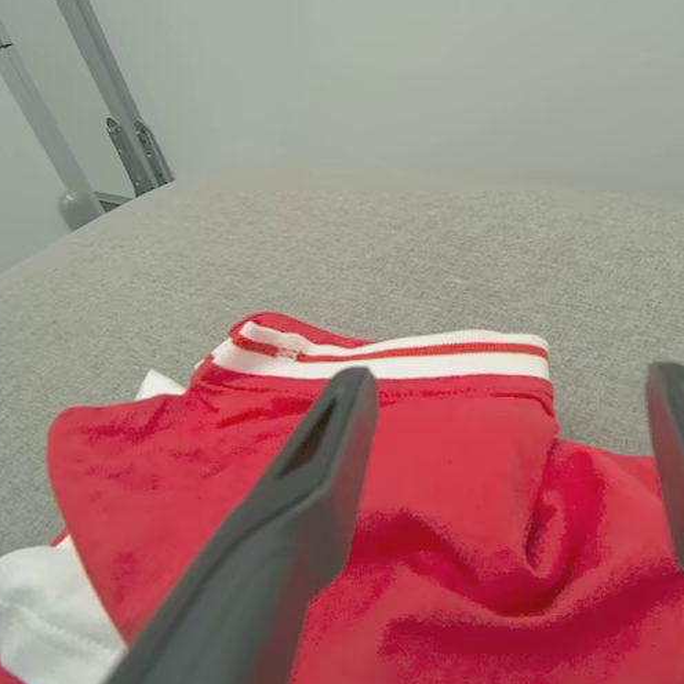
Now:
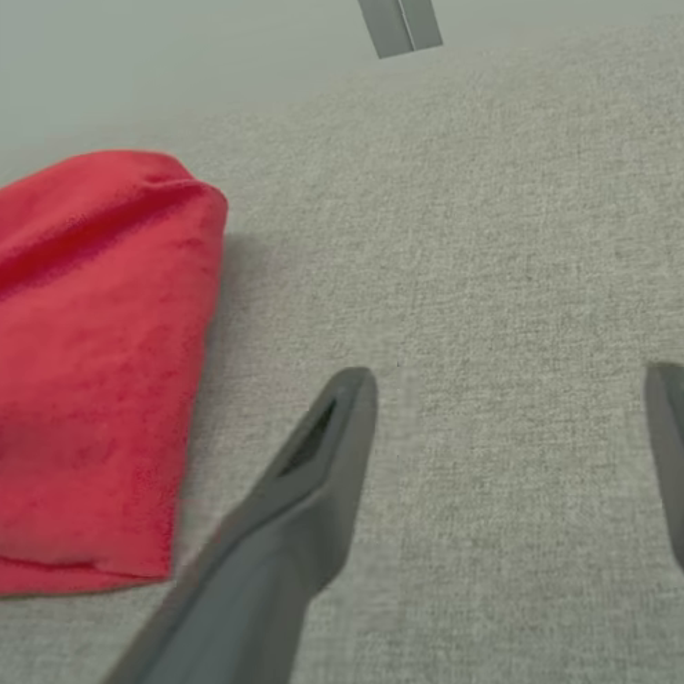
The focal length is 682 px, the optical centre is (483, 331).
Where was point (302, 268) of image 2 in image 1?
out of view
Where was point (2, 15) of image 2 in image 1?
[390, 13]
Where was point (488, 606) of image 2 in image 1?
out of view
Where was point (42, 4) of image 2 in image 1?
[430, 14]
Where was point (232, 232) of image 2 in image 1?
out of view
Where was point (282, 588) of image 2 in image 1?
on the gripper
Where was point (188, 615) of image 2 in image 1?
on the gripper
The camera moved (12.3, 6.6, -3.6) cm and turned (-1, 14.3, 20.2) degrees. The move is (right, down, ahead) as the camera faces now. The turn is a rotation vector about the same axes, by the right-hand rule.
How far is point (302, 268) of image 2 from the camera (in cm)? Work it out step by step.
Match in image 1: out of view, so can't triangulate
Depth ~ 23.8 cm
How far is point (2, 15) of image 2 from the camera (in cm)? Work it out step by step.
Match in image 1: (390, 13)
Lens distortion: too large to triangulate
Depth ~ 71.7 cm
